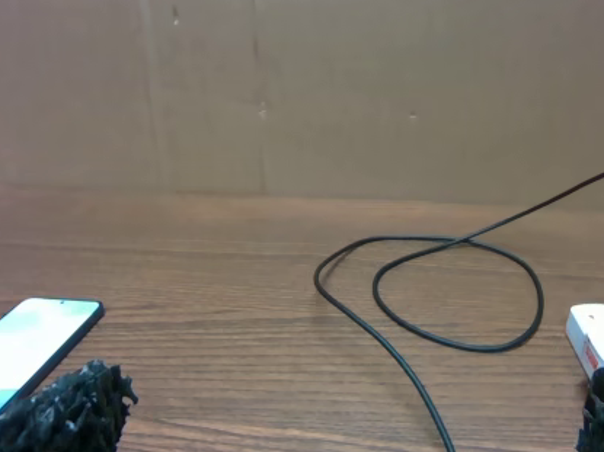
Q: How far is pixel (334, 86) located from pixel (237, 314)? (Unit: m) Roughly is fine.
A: 0.31
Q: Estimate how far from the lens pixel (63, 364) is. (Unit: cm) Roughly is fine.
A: 38
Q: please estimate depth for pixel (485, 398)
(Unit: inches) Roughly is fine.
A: 12
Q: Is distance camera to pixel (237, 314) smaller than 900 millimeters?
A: yes
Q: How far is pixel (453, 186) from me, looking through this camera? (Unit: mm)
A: 595
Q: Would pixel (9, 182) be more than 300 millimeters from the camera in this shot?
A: yes
